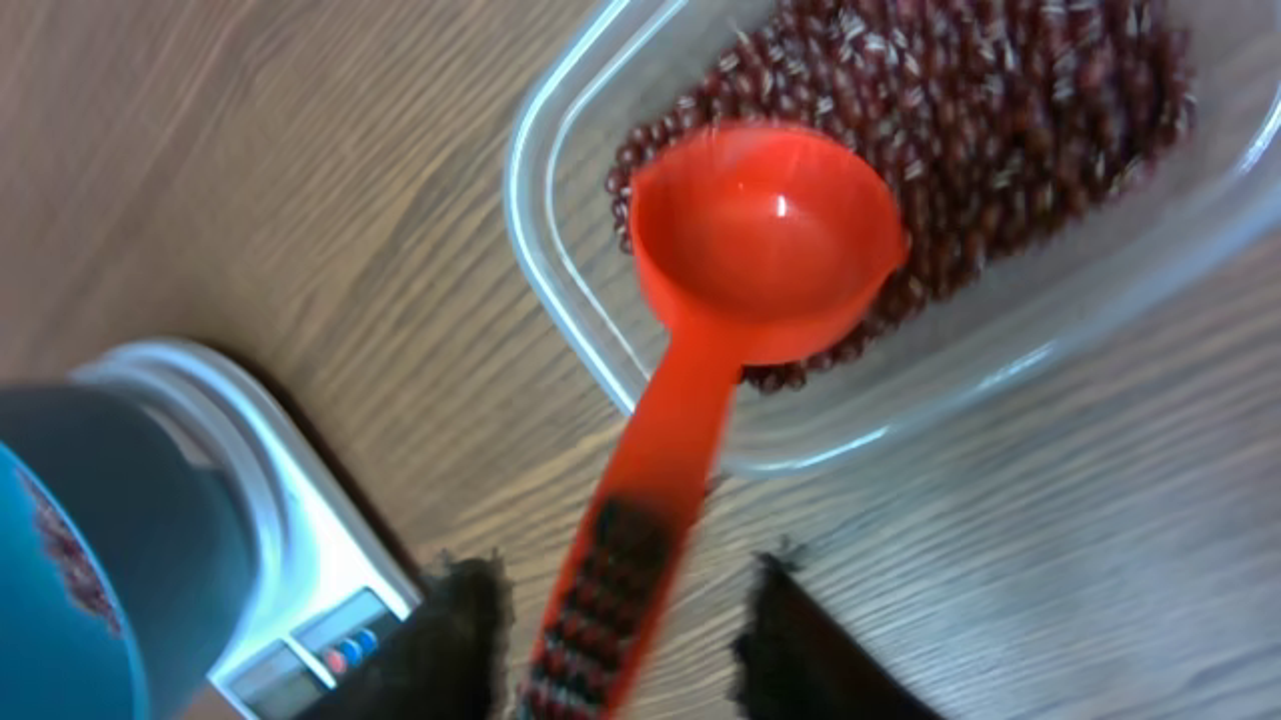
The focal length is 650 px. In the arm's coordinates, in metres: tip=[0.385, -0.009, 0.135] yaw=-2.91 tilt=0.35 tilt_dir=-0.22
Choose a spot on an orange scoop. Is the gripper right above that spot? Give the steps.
Orange scoop: at (767, 233)
Going straight down, the gripper lands at: (722, 433)
Error right in the picture: about 0.004 m
Error up in the picture: about 0.045 m
Picture right, in the arm's axes = (cos(yaw), sin(yaw)) = (cos(-2.91), sin(-2.91)) = (-0.973, -0.230)
Picture up, in the arm's axes = (-sin(yaw), cos(yaw)) = (0.230, -0.973)
Move = error right * picture right + error up * picture up = 0.004 * (-0.973, -0.230) + 0.045 * (0.230, -0.973) = (0.006, -0.045) m
New position = tip + move = (0.385, -0.009) + (0.006, -0.045) = (0.391, -0.054) m
Distance to move = sqrt(0.006^2 + (-0.045)^2) = 0.045 m
Lined up (within 0.02 m)? 0.045 >= 0.02, so no
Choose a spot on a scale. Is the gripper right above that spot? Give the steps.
Scale: at (335, 593)
Going straight down, the gripper lands at: (722, 433)
Error right in the picture: about -0.186 m
Error up in the picture: about -0.127 m
Picture right, in the arm's axes = (cos(yaw), sin(yaw)) = (cos(-2.91), sin(-2.91)) = (-0.973, -0.230)
Picture up, in the arm's axes = (-sin(yaw), cos(yaw)) = (0.230, -0.973)
Move = error right * picture right + error up * picture up = -0.186 * (-0.973, -0.230) + (-0.127) * (0.230, -0.973) = (0.152, 0.166) m
New position = tip + move = (0.385, -0.009) + (0.152, 0.166) = (0.537, 0.157) m
Distance to move = sqrt(0.152^2 + 0.166^2) = 0.225 m
Lined up (within 0.02 m)? 0.225 >= 0.02, so no
